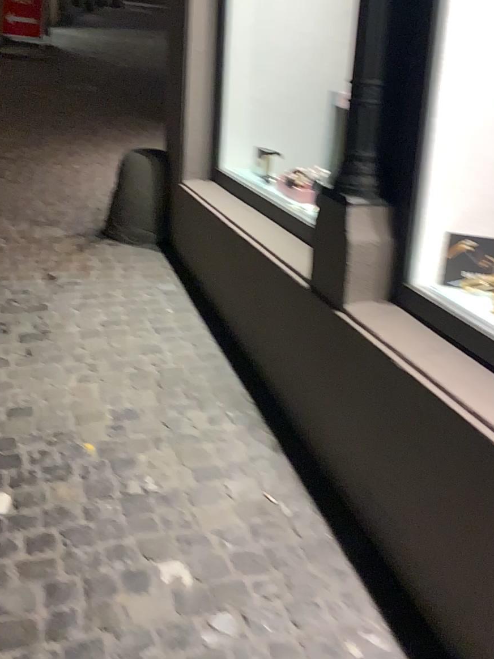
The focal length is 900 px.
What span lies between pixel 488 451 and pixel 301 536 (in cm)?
72

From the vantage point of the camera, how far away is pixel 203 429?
9.46ft

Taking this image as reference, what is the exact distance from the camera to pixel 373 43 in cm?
237

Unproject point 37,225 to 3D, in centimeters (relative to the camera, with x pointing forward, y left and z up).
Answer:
(458, 106, 52)

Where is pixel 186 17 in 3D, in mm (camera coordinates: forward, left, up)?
(4102, 280, 1435)

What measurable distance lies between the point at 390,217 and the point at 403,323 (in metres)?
0.30

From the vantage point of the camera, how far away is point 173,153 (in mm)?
4411

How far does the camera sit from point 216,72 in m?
4.20

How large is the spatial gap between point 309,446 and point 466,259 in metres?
0.75

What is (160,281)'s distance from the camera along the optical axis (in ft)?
13.6

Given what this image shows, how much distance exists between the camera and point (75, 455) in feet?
8.82

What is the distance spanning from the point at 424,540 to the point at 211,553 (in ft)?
1.76

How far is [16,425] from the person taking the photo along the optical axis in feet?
9.35

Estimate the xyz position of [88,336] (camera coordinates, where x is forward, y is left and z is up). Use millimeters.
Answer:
(3528, 613, -26)

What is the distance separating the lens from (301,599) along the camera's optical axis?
2.13 meters

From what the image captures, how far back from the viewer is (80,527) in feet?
7.68
